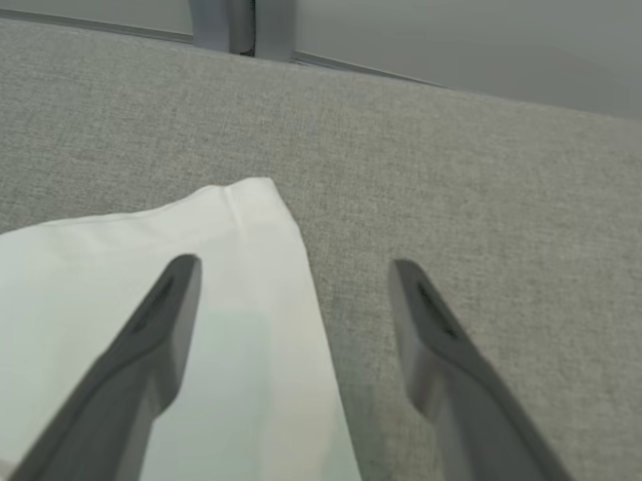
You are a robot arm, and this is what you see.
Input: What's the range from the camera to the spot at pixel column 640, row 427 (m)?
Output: ~0.151 m.
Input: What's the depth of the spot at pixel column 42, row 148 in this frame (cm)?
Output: ~16.9 cm.
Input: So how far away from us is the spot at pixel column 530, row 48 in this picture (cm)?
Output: ~47.2 cm.
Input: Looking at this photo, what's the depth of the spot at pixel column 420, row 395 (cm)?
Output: ~8.8 cm.
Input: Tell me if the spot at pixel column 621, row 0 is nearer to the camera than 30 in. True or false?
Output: True.
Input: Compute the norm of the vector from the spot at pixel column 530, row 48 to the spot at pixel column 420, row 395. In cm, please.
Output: ~47.9 cm.
